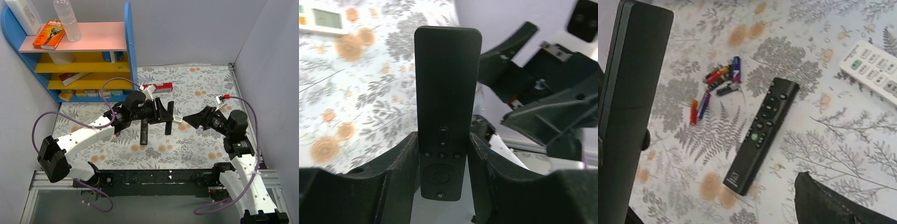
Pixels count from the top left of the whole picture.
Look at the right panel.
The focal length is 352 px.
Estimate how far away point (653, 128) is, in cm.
64.7
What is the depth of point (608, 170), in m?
0.20
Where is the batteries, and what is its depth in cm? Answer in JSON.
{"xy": [714, 84], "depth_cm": 54.3}
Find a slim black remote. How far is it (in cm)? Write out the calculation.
Pixel: (762, 134)
Edge pixels: (734, 190), (788, 80)
Span in pixels = sqrt((788 - 734)^2 + (190 - 80)^2) = 123 px
Real span ≈ 14.8 cm
Distance from the camera = focal length * real span / span in pixels = 352 * 14.8 / 123 = 42.4 cm
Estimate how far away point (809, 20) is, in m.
0.44
